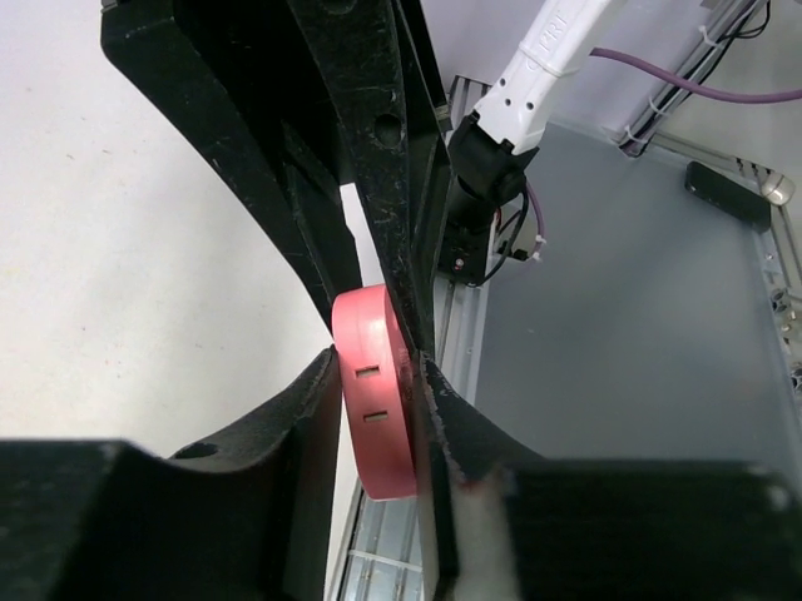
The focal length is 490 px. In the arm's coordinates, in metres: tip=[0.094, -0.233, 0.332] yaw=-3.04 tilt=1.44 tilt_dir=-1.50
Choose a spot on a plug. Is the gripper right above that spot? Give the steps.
Plug: pixel (377, 401)
Spot straight below the gripper: (379, 361)
Error right in the image ~ -0.001 m
Error up in the image ~ -0.015 m
Image right, in the arm's axes = (cos(yaw), sin(yaw)) = (cos(-3.04), sin(-3.04)) = (-0.995, -0.101)
Image up, in the arm's axes = (-sin(yaw), cos(yaw)) = (0.101, -0.995)
Move = error right * image right + error up * image up = -0.001 * (-0.995, -0.101) + (-0.015) * (0.101, -0.995) = (-0.001, 0.015) m
Goal = tip + move = (0.094, -0.233) + (-0.001, 0.015) = (0.093, -0.218) m
Distance to move = sqrt((-0.001)**2 + 0.015**2) = 0.015 m
Lined up (within 0.02 m)? 0.015 < 0.02, so yes
